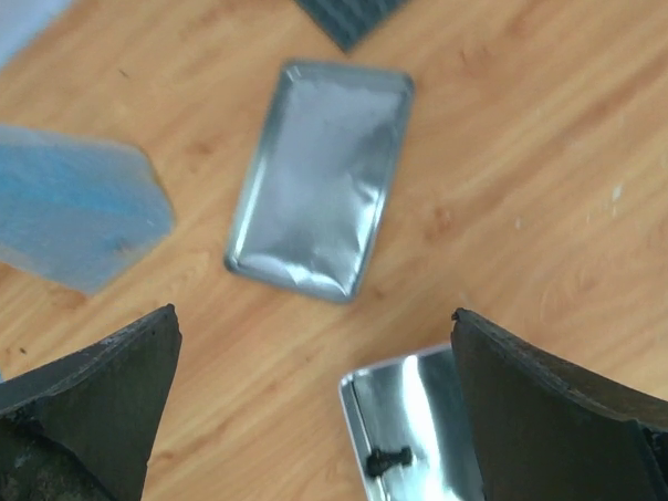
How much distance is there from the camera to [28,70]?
49.9cm

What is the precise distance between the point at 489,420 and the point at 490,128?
1.003ft

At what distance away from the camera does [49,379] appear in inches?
3.34

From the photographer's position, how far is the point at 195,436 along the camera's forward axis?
1.286 feet

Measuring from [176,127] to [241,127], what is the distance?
0.220ft

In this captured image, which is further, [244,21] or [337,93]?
[244,21]

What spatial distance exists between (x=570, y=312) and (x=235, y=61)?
0.354 meters

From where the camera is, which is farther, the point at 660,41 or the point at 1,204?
the point at 660,41

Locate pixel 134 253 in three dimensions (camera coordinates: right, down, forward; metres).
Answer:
(-0.175, 0.003, 0.412)

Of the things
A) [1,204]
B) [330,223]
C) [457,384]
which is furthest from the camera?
[330,223]

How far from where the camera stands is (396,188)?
0.387 metres

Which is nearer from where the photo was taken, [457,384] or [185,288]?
[457,384]

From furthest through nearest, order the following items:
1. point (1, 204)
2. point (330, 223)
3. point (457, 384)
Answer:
point (330, 223)
point (457, 384)
point (1, 204)

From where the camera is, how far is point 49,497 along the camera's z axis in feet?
0.244

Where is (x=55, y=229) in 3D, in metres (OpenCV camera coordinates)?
(-0.199, -0.015, 0.334)

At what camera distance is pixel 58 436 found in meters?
0.077

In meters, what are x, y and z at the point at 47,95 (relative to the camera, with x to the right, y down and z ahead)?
(-0.299, -0.161, 0.488)

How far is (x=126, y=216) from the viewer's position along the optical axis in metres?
0.374

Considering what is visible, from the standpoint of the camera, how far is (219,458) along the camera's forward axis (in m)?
0.384

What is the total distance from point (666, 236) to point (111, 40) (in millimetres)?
521

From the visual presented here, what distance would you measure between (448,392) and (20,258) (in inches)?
12.84

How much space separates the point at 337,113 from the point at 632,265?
0.823 ft

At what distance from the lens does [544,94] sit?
1.219ft
